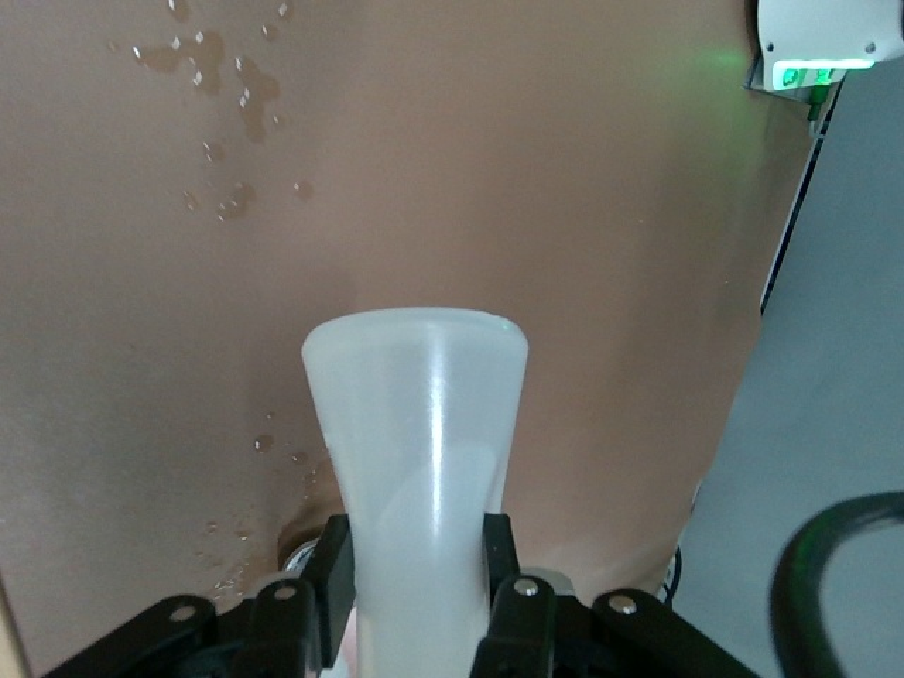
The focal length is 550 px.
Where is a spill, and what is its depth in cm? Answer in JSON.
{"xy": [262, 88], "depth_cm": 27.8}
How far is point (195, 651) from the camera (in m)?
0.103
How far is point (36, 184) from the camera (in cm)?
23.9
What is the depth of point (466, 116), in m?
0.354
